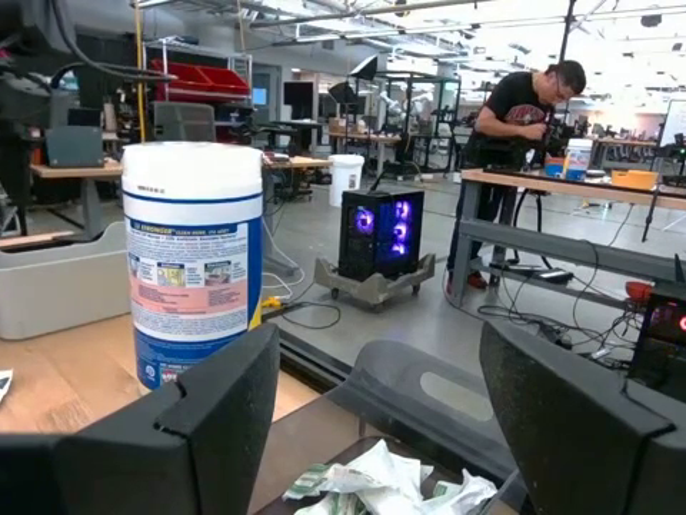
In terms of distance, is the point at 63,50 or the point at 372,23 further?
the point at 372,23

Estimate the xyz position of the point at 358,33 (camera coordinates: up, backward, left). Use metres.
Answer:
(2.378, -4.967, -0.157)

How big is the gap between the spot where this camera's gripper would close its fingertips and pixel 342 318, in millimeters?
2463

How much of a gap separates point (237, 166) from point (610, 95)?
5.444 m

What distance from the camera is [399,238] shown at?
2759 millimetres

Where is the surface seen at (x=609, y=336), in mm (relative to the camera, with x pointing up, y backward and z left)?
(-417, -2470, -1399)

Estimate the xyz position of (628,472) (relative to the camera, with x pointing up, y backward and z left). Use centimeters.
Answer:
(-2.8, -6.2, -3.8)

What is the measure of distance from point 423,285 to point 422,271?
0.203 meters

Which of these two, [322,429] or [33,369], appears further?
[33,369]

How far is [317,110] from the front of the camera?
495.6 centimetres

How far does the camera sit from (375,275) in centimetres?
262.9

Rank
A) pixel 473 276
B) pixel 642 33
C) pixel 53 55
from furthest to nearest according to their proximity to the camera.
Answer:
pixel 642 33
pixel 473 276
pixel 53 55

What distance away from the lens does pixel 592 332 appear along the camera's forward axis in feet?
8.134

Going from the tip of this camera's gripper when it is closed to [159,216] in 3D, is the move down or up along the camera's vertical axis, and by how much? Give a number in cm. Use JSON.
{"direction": "up", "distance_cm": 4.8}

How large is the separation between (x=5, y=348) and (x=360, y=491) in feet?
1.324

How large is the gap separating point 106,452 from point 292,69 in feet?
17.830

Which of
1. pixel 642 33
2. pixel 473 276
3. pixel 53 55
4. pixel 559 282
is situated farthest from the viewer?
pixel 642 33

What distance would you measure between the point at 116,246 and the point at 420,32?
5025 millimetres

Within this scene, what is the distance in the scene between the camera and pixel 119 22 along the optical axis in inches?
178.38

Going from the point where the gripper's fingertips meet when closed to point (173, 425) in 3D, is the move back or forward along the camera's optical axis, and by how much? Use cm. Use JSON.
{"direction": "back", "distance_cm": 4.9}

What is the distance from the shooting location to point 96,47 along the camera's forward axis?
13.854 ft

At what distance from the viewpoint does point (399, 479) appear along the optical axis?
0.292 m

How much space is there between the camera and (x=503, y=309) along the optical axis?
2.745m

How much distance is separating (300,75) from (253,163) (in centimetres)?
511.1

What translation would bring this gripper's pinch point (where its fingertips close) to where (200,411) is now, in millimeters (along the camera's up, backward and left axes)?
(-2, 45, 28)

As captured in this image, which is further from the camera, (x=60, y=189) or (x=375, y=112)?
(x=375, y=112)

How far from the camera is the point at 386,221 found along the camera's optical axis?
2635 mm
